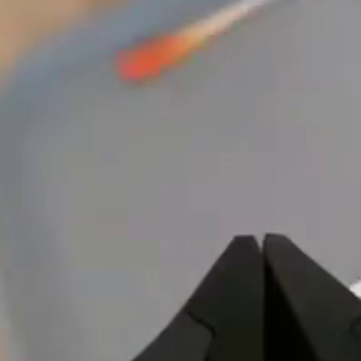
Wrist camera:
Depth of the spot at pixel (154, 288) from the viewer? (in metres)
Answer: 0.273 m.
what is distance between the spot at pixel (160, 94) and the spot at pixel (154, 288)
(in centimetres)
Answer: I'd say 9.6 cm.
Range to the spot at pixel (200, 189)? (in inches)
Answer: I'd estimate 11.0 in.
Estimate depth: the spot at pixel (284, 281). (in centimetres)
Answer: It's about 8.5 cm away.
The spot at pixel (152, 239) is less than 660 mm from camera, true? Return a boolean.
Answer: true
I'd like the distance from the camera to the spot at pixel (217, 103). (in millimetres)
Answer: It's about 288 mm away.
